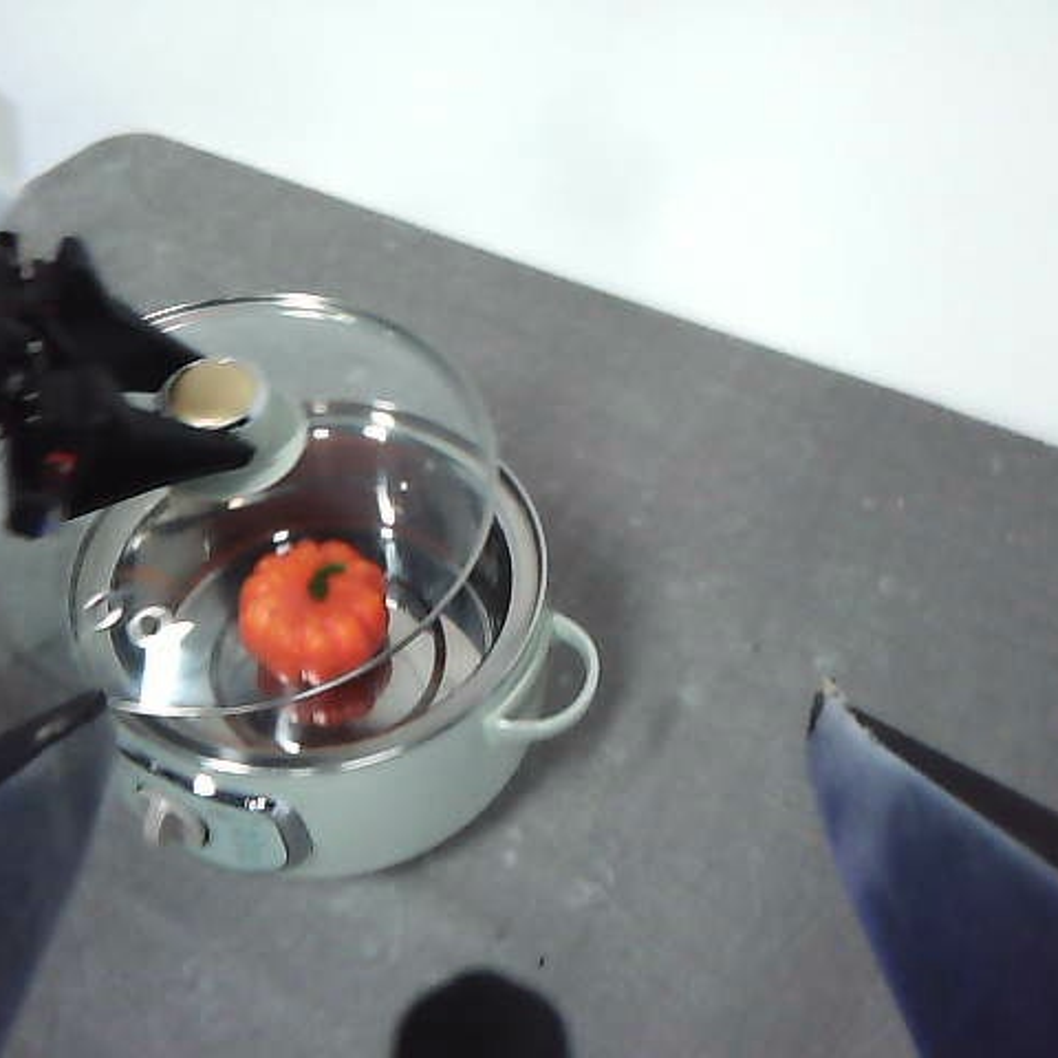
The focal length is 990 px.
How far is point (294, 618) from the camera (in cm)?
51.5
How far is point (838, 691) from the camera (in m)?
0.610
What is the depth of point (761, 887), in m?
0.531
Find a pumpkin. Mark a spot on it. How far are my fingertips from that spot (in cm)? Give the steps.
Where the fingertips would meet: at (464, 717), depth ≈ 13.4 cm
Pumpkin: at (311, 611), depth ≈ 51.7 cm
Forward = object depth - fingertip depth = 51.7 - 13.4 = 38.3 cm
Right of the fingertips ≈ -8.0 cm
Down from the fingertips ≈ 1.9 cm
Total distance = sqrt(forward^2 + right^2 + down^2) = sqrt(38.3^2 + (-8.0)^2 + 1.9^2) = 39.2 cm
